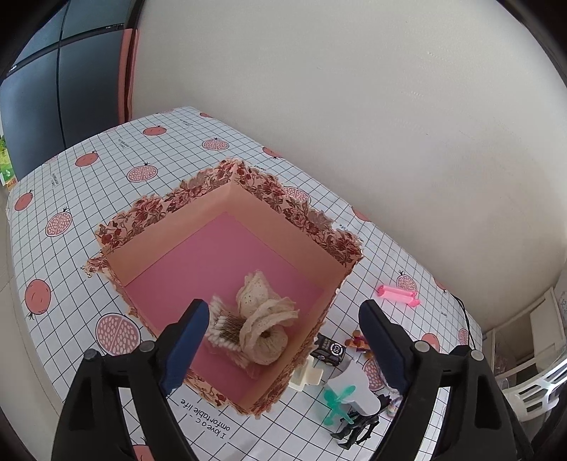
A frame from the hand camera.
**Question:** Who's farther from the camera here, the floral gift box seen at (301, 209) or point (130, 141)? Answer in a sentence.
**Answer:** Between the floral gift box seen at (301, 209) and point (130, 141), the object deeper in the scene is point (130, 141).

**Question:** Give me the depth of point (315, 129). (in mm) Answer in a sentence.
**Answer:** The camera sees point (315, 129) at a depth of 529 mm.

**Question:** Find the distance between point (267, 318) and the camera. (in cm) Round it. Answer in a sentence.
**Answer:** From the viewpoint of this photo, point (267, 318) is 22 cm away.

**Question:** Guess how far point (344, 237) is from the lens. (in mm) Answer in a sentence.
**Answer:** The distance between the lens and point (344, 237) is 271 mm.

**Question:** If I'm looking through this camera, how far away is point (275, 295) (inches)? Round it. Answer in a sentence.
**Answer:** The distance from the camera to point (275, 295) is 10 in.

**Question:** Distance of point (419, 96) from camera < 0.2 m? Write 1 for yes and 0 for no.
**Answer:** 0

